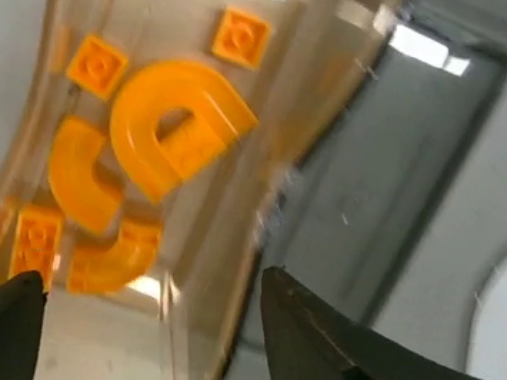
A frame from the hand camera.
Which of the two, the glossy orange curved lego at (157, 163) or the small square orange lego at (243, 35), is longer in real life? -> the glossy orange curved lego
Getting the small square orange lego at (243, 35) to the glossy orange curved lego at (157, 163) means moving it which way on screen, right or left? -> left
